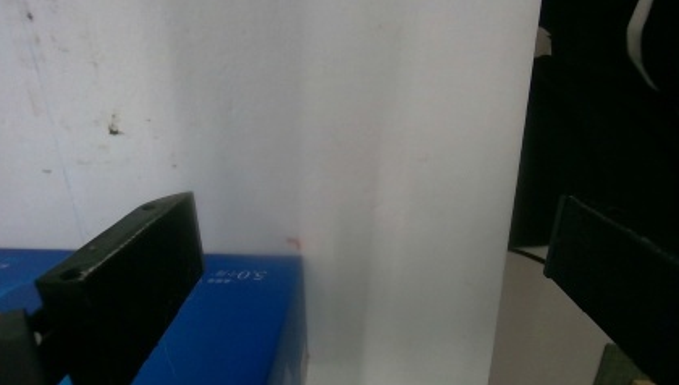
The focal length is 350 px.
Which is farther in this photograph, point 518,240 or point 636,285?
point 518,240

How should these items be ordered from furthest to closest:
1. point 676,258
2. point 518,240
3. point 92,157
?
point 518,240 → point 92,157 → point 676,258

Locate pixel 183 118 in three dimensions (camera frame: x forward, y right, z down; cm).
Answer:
(21.7, -9.8, -4.6)

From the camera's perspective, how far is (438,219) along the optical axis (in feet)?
0.760

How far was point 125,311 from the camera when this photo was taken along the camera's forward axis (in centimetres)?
6.7

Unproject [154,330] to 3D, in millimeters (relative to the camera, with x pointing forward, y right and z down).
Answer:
(77, -41, 31)

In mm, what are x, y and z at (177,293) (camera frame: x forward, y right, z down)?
(86, -40, 25)

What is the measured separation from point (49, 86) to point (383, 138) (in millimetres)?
210

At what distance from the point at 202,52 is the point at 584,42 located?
34.9cm

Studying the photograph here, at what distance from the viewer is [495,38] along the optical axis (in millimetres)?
198

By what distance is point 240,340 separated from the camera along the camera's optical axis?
0.162 m

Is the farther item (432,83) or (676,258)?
(432,83)

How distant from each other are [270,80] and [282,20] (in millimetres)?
34

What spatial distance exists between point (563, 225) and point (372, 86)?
0.143 m

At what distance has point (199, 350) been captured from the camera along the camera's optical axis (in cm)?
15.4

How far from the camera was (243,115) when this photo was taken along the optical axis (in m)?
0.215

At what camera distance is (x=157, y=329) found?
0.078 meters

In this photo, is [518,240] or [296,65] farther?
[518,240]

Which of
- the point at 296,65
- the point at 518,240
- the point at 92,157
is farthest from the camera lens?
the point at 518,240

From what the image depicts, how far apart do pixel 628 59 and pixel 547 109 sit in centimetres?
7.3

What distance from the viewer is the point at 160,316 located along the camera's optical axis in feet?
0.259

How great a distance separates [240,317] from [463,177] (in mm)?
155

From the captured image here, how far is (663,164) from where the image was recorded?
1.042 ft
